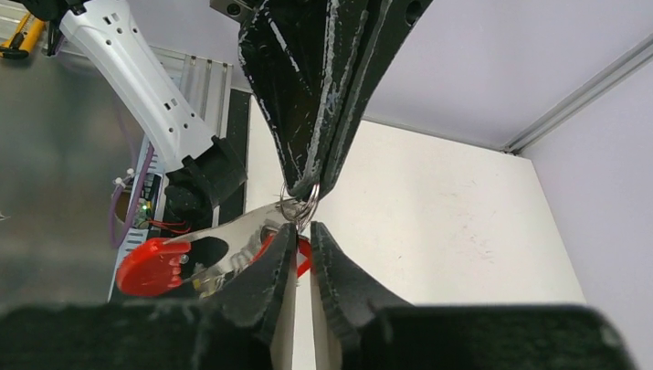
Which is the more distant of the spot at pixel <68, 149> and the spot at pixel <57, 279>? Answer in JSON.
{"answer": "spot at pixel <68, 149>"}
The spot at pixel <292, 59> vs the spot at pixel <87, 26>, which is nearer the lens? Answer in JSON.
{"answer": "spot at pixel <292, 59>"}
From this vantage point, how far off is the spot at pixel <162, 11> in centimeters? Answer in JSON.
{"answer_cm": 64.7}
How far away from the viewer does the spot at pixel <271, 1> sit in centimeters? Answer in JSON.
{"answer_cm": 15.9}
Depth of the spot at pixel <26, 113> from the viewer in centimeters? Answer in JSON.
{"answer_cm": 54.2}
